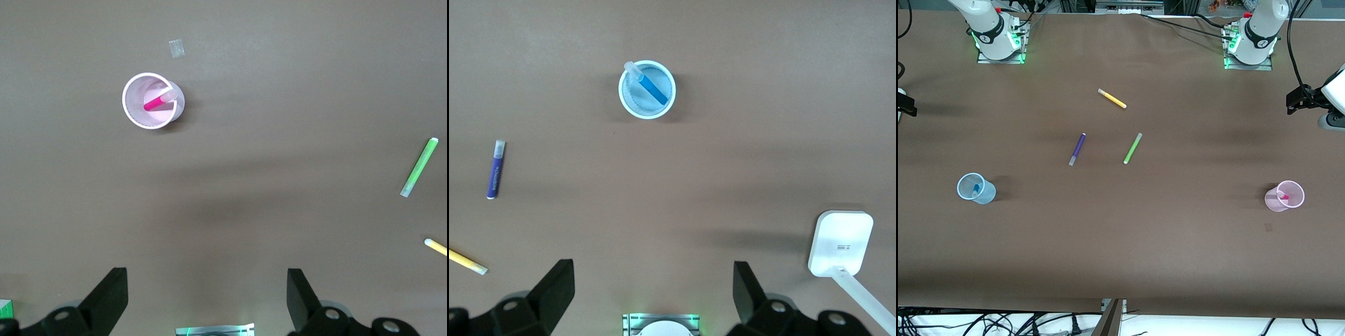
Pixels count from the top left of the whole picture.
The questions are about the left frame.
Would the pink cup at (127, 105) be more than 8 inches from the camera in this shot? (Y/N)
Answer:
Y
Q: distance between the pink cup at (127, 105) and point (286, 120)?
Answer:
11.8 inches
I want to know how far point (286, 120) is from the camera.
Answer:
21.3 inches
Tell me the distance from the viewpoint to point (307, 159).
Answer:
22.0 inches
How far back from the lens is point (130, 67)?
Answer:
20.5 inches
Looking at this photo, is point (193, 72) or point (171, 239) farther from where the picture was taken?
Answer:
point (171, 239)
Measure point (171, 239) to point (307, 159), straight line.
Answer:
13.6 inches
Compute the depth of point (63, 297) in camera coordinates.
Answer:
25.7 inches
